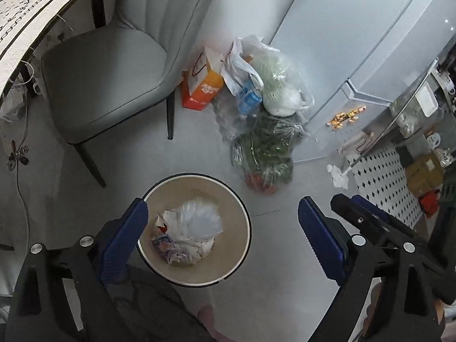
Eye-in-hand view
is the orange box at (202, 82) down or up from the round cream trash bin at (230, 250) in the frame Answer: up
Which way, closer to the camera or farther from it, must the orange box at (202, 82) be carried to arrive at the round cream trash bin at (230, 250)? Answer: closer
